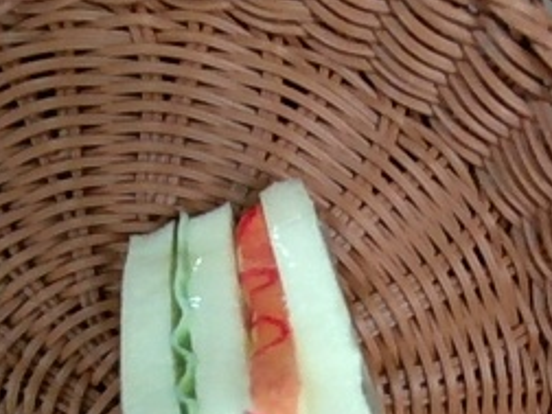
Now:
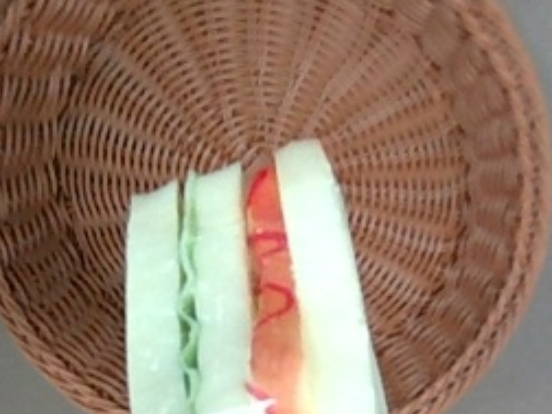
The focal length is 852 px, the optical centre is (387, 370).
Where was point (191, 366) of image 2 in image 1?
moved
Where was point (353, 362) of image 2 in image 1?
moved
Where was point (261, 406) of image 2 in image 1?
moved
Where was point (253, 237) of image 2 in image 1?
moved
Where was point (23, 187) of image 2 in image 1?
out of view
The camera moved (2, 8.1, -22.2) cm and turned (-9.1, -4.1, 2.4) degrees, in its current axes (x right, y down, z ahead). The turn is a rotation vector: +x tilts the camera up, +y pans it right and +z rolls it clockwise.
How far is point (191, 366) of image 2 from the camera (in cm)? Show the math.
Same point in image 1: it moved, so can't triangulate
Depth by eye ~ 16.1 cm
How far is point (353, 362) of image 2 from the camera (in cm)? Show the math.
Same point in image 1: it moved, so can't triangulate
Depth by eye ~ 16.3 cm
